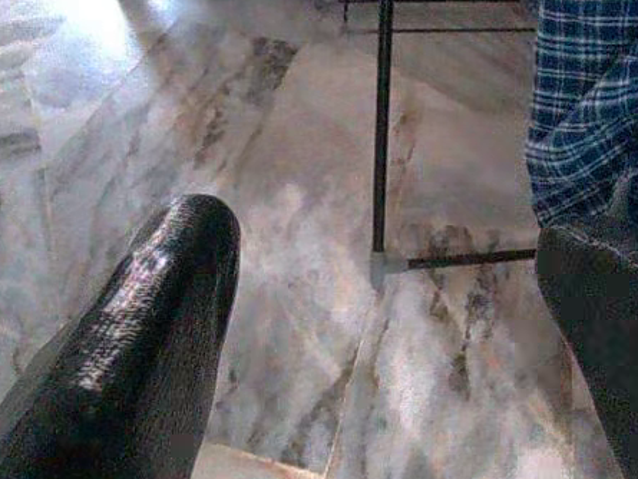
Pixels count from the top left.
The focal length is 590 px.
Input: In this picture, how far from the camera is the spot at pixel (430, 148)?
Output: 105.2 centimeters
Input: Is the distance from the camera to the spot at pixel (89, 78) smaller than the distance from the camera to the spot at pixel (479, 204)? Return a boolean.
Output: False
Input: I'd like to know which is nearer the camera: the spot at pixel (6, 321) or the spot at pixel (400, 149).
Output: The spot at pixel (6, 321)
